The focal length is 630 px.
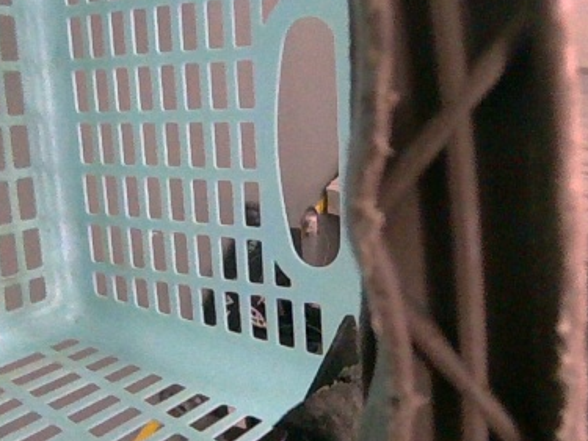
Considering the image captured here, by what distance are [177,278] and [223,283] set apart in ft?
0.103

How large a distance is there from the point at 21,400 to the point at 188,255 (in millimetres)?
100

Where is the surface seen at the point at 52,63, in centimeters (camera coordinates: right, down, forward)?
(-12.2, -8.0, 32.2)

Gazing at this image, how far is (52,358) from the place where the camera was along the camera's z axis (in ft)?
1.056

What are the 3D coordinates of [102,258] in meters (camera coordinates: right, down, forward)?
(-0.103, 0.020, 0.344)

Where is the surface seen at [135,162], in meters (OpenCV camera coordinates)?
(-0.079, -0.029, 0.317)

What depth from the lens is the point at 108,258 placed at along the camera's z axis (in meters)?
0.342

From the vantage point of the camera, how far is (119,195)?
0.328 metres

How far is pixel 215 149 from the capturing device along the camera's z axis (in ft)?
0.954

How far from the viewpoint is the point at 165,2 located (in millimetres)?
277

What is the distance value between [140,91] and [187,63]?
35mm

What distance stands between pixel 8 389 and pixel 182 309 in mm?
87

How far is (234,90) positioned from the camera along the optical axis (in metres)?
0.267

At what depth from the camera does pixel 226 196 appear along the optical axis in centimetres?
30.8

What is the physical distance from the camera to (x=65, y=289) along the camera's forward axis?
0.354 m

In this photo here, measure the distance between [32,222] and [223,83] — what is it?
5.27 inches

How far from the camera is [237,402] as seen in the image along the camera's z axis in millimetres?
284

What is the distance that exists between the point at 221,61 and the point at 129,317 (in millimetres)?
146
